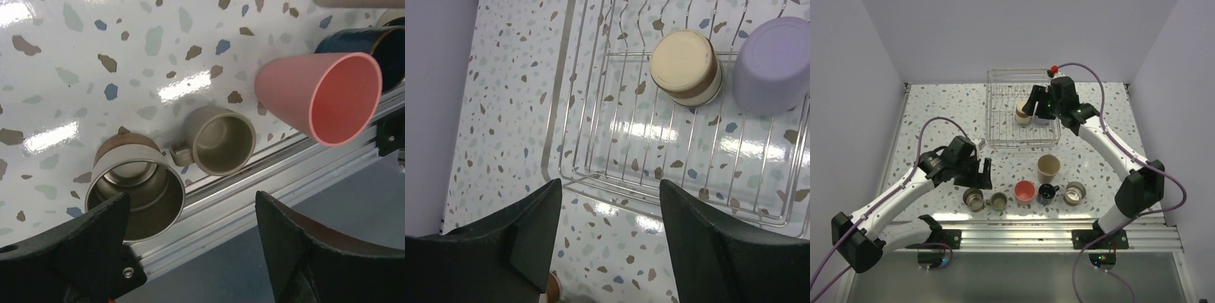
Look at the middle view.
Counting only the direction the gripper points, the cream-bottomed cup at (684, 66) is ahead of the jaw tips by 15.1 cm.
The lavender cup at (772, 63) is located 16.7 cm from the end effector's fingertips.
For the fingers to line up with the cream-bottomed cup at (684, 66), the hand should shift 7.5 cm right.
